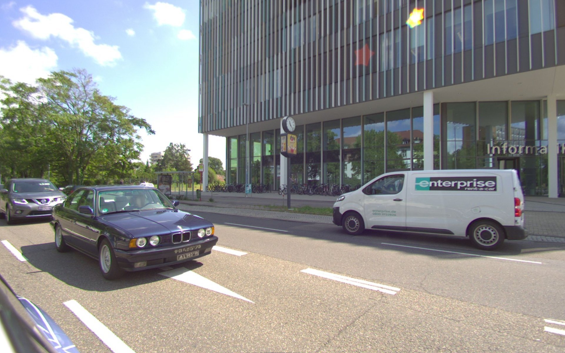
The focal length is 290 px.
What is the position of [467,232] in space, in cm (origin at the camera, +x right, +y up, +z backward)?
(437, -129, -701)

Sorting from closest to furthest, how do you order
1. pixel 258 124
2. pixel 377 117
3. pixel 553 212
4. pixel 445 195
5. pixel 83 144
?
pixel 553 212 < pixel 445 195 < pixel 377 117 < pixel 258 124 < pixel 83 144

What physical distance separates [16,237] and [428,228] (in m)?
10.5

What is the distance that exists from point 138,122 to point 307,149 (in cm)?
2476

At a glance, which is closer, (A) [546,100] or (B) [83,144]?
(A) [546,100]

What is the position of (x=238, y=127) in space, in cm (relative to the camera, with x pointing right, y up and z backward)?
(-542, 588, -3582)

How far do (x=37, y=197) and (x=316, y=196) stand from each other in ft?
71.8

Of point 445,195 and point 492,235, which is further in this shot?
point 445,195

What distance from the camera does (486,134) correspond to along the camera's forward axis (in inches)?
1395

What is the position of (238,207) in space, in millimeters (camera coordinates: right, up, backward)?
(-2889, -1994, -19380)

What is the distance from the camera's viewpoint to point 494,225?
6.70 metres

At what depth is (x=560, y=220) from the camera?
20.0 ft

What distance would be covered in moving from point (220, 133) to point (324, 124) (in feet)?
48.4

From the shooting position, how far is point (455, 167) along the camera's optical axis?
7.37m

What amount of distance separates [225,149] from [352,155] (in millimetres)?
21118

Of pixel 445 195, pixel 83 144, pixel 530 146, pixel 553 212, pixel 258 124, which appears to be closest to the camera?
pixel 553 212

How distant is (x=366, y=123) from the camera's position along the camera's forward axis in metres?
33.6

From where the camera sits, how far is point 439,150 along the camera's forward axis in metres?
25.6

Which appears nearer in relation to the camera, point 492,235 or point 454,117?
point 492,235

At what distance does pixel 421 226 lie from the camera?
7.59 metres

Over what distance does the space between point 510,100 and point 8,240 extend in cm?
3204

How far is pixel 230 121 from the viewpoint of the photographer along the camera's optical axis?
119 feet

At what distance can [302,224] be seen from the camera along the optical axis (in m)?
11.2
